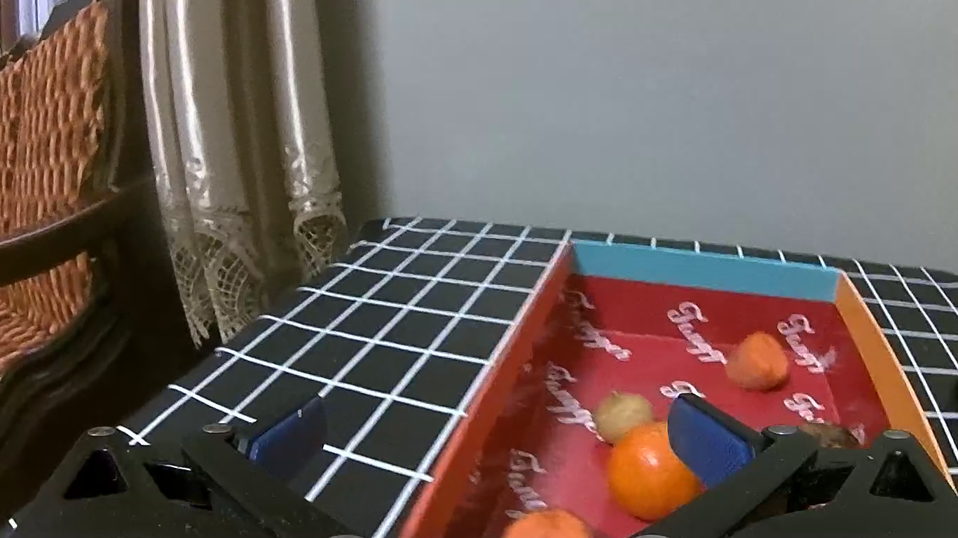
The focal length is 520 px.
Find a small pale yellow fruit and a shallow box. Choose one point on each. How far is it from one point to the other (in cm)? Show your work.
Small pale yellow fruit: pixel (622, 415), depth ~ 20.8 cm
Shallow box: pixel (510, 348), depth ~ 20.1 cm
Offset in the image plane ~ 5.6 cm
Depth offset = 20.8 - 20.1 = 0.7 cm
Straight-line distance = sqrt(offset in the image plane**2 + depth offset**2) = sqrt(5.6**2 + 0.7**2) = 5.6 cm
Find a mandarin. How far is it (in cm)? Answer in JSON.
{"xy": [647, 474], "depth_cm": 17.0}
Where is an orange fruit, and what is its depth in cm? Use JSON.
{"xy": [758, 362], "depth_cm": 24.2}
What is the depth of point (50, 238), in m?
0.400
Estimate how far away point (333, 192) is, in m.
0.553
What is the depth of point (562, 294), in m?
0.278
